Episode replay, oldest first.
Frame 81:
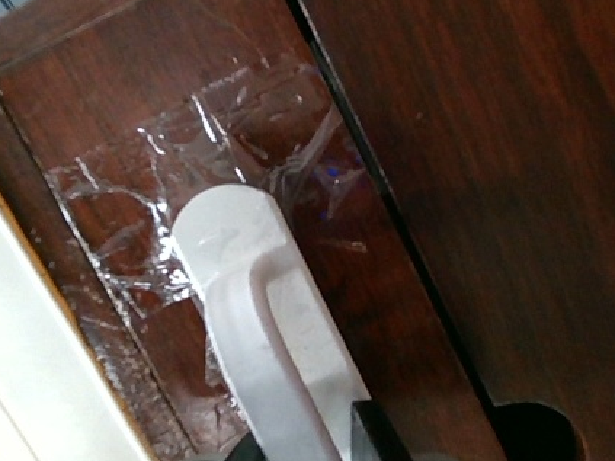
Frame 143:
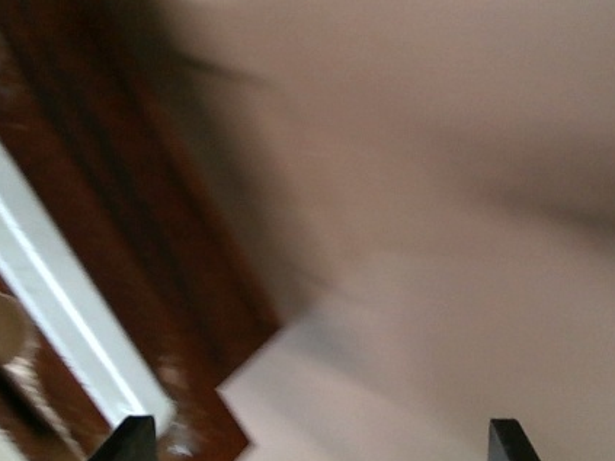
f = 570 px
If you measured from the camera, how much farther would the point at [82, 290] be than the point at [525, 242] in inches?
3.0 inches
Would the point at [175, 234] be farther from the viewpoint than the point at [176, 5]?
yes
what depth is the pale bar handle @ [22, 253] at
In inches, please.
13.1 inches
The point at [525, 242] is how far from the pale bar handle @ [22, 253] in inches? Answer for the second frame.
10.9 inches
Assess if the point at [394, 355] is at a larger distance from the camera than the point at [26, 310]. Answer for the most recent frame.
yes
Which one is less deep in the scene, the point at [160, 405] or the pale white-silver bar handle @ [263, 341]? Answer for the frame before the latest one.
the pale white-silver bar handle @ [263, 341]
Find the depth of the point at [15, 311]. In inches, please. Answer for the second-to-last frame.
6.5 inches
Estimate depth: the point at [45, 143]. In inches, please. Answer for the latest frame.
14.7 inches
